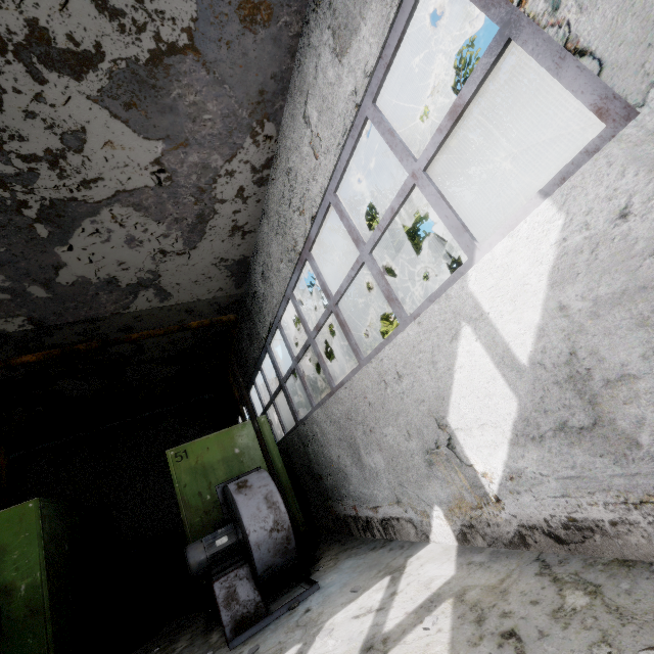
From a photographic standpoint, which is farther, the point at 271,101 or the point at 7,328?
the point at 7,328

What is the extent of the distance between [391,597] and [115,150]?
708 cm

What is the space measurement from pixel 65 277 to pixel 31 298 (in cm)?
92

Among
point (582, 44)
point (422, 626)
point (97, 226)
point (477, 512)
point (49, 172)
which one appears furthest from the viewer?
point (97, 226)

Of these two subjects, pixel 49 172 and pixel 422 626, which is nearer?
pixel 422 626

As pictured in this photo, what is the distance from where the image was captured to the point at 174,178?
19.0 ft

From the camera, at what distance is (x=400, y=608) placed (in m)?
3.36

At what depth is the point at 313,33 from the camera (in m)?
4.43

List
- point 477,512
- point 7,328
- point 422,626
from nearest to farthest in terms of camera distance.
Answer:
point 422,626, point 477,512, point 7,328

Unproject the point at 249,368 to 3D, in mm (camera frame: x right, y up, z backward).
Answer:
(-2664, -1429, -11289)

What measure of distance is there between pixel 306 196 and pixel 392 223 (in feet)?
6.78

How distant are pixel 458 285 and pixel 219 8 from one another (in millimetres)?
4506

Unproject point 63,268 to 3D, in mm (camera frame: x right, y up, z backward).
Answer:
(-5196, 1160, -6457)

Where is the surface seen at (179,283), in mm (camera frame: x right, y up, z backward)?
(-3750, 1103, -8305)

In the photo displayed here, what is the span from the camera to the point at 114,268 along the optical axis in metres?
7.00

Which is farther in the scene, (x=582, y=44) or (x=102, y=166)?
(x=102, y=166)

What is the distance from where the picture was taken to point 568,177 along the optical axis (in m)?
2.37

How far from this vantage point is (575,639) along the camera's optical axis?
2.07m

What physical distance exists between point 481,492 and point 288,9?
6.52 metres

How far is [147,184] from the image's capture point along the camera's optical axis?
5676 mm

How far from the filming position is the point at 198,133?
5285mm

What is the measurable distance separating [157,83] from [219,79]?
837 mm

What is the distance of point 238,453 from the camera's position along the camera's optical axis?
6.67 metres
